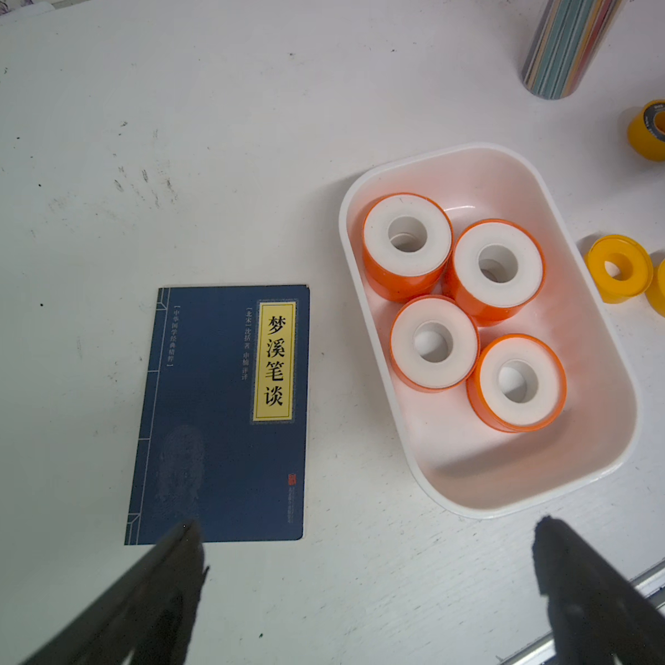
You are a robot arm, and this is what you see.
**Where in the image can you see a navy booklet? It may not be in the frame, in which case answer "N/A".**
<223, 414>

